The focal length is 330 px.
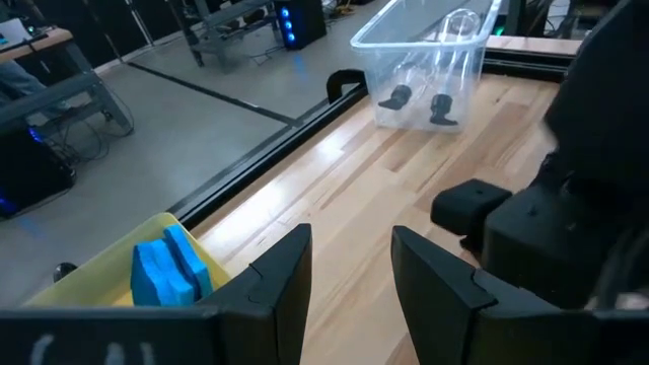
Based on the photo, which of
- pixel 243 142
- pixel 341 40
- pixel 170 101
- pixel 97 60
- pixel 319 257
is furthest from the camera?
pixel 97 60

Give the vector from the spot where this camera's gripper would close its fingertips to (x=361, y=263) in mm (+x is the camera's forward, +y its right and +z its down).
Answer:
(264, 30, 69)

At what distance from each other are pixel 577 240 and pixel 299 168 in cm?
41.6

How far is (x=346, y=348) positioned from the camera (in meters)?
0.307

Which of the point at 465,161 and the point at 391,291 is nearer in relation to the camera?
the point at 391,291

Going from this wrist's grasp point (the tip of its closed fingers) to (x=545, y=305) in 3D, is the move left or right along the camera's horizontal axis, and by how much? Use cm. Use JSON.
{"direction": "right", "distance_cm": 3.1}

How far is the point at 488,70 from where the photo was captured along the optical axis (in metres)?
0.637

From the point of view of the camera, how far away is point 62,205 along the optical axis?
2174mm

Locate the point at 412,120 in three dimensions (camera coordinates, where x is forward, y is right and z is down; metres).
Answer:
(0.536, 0.140, -0.106)

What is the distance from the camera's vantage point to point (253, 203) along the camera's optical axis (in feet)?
1.599

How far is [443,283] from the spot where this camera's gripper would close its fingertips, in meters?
0.042

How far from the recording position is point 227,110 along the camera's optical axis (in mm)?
2752

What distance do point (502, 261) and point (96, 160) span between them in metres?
3.058

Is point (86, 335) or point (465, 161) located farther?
point (465, 161)

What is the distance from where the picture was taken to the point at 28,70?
7.935 ft

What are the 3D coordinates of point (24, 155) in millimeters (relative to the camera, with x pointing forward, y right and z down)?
(2119, -1968, -193)

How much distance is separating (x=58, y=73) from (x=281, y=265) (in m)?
3.295

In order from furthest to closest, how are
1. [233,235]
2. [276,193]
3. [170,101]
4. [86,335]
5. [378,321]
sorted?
[170,101] > [276,193] > [233,235] > [378,321] > [86,335]

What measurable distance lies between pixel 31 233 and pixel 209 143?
47.38 inches

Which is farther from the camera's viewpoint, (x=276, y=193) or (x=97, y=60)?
(x=97, y=60)

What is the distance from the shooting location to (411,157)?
1.622ft

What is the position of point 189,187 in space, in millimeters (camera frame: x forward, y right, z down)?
(2041, -856, 11)

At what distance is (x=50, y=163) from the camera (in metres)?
2.215

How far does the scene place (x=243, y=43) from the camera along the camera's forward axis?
387.8 centimetres

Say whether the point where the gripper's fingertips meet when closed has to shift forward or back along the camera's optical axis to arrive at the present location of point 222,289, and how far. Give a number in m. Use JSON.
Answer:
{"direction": "back", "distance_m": 0.046}

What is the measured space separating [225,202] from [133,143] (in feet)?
8.513

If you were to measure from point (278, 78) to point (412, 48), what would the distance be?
279.2 centimetres
